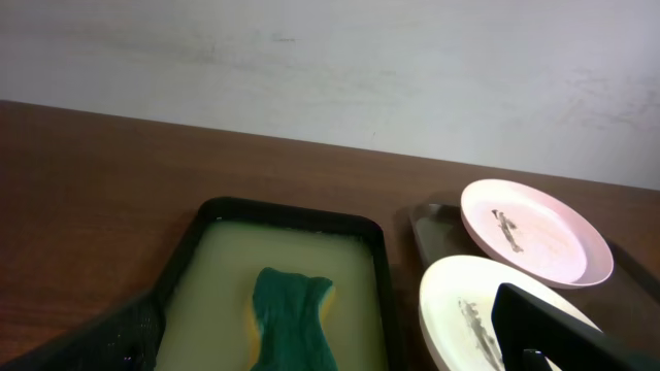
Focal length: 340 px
**Question:** Would moving the gripper 450 mm in its pointing direction leave it still before the tray at <620, 303>? Answer yes or no.
**Answer:** No.

**Question:** What planar nudge makes the fingers point straight at the tray at <620, 303>? Measure in mm.
**Answer:** right 325, down 211

